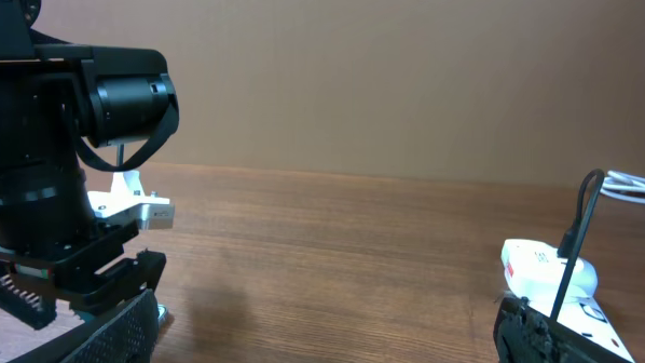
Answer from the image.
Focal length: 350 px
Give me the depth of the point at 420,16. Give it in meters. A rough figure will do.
0.51 meters or so.
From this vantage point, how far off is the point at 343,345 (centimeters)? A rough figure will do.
About 31 centimeters from the camera.
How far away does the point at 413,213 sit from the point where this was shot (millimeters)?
Looks like 512 millimeters.
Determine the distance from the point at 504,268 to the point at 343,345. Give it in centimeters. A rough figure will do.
About 21 centimeters apart.
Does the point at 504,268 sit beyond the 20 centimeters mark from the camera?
yep
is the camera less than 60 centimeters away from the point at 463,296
yep
